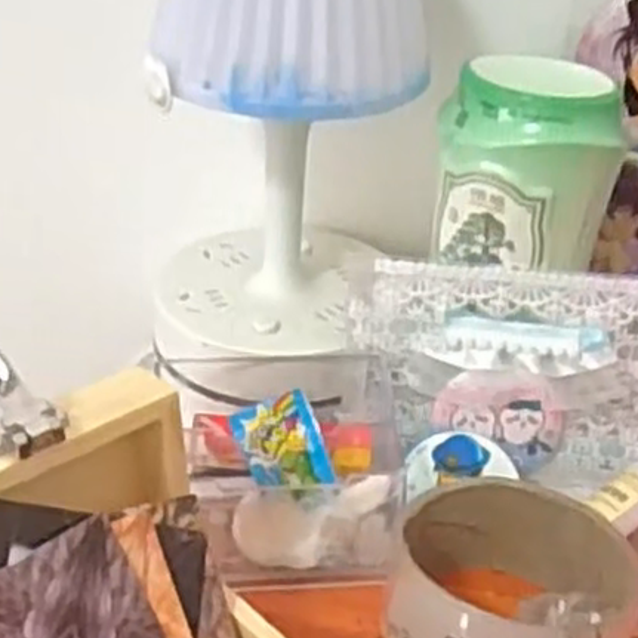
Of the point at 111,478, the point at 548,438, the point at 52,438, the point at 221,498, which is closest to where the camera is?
the point at 52,438

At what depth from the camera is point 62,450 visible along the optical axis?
31.7 cm

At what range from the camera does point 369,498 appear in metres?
0.44

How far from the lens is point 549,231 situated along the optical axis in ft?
1.45

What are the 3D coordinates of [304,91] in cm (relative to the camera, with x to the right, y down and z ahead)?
(-0.6, -8.6, 41.0)

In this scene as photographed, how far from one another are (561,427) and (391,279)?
0.10m

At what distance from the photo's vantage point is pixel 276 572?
42.6 cm

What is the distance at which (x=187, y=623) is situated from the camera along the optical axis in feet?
1.11

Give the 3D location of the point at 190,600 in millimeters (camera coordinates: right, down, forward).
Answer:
(-44, 95, 342)

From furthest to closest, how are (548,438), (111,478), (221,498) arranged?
(548,438)
(221,498)
(111,478)

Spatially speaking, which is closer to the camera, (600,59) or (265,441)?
(265,441)

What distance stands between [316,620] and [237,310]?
153 millimetres

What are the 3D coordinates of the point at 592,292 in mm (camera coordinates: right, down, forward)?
(116, -11, 447)

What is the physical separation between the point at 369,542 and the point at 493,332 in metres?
0.11

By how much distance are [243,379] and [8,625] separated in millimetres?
190

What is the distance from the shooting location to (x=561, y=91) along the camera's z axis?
43.8cm

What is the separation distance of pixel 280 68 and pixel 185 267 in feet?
0.48

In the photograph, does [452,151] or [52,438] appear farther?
[452,151]

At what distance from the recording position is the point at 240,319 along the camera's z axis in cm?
48.7

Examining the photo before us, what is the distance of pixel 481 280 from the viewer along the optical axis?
45.1cm

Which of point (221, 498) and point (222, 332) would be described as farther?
point (222, 332)

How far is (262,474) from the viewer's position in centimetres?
43.4

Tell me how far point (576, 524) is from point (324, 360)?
13.2cm
